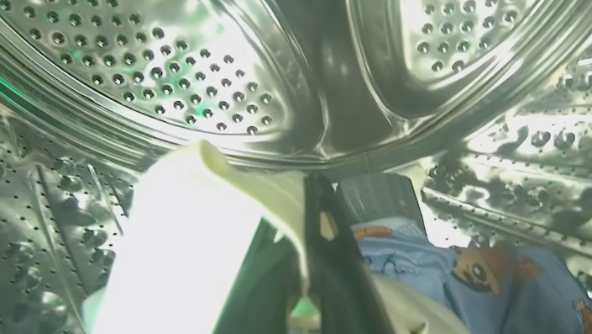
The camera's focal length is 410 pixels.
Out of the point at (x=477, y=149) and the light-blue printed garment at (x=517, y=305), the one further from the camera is the point at (x=477, y=149).
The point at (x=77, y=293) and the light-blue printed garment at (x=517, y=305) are 0.26 m apart.
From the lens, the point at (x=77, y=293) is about 0.27 m away.
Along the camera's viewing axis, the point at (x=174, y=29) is 0.31 m out.
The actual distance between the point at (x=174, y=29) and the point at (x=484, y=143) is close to 0.26 m.
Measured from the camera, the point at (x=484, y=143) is 0.33 m away.
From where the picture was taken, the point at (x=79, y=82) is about 0.34 m away.
